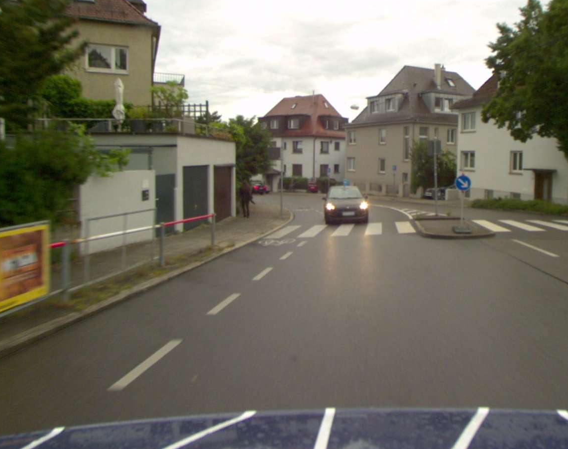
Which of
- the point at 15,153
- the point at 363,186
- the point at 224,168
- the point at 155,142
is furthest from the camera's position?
the point at 363,186

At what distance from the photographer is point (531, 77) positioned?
60.0ft

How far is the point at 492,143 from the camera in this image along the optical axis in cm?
3105

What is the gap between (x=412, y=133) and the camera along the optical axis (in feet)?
134

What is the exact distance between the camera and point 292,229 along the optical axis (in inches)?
659

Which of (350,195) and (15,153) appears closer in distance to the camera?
(15,153)

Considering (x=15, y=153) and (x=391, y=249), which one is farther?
(x=391, y=249)

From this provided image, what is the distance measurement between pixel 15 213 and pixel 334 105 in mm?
57053

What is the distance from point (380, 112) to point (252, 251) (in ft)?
124

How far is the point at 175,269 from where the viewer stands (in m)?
9.06

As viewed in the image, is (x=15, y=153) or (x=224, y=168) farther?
(x=224, y=168)

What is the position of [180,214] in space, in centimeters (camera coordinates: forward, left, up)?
(1403, 300, 35)

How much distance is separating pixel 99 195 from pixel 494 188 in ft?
93.7

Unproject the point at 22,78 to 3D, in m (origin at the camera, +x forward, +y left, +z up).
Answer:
(7.10, 3.87, 2.21)

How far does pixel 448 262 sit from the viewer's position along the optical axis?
339 inches

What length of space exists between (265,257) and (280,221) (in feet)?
29.4

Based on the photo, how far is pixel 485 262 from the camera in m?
8.48

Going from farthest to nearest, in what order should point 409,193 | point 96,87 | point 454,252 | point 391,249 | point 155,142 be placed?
point 409,193 > point 96,87 > point 155,142 > point 391,249 > point 454,252

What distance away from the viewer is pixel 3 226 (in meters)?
7.47

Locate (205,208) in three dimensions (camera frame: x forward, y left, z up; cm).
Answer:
(1613, 261, 59)

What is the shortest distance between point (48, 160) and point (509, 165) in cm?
2925

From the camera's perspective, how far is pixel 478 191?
3303 cm

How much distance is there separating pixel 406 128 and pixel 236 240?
32.7m
